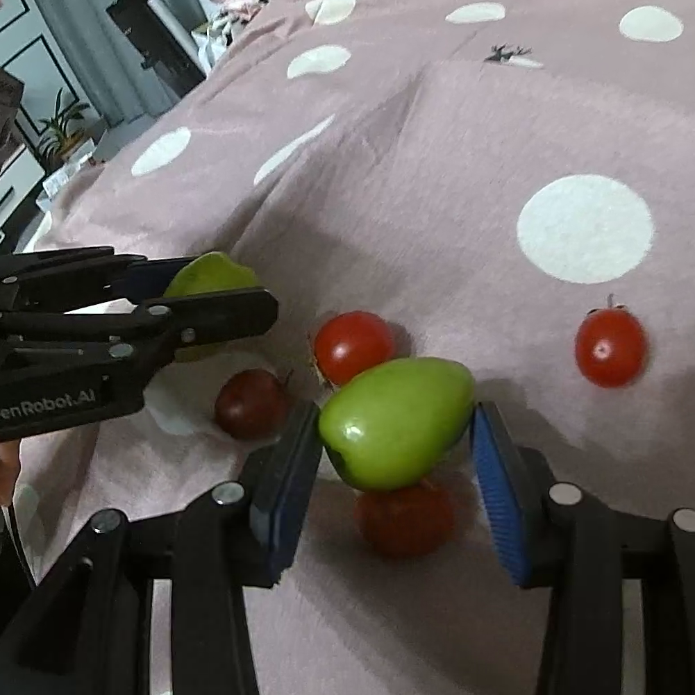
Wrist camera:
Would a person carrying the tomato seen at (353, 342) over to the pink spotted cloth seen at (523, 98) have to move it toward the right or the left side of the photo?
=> Right
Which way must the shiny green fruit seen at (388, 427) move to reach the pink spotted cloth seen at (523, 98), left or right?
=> Right
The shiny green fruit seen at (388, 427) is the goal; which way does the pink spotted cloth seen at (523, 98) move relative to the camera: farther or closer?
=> Closer
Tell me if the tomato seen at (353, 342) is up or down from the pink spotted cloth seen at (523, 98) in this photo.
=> Down
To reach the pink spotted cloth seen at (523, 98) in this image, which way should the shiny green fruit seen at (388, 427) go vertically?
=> Up
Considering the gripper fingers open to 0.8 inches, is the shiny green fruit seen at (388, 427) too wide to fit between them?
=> Yep
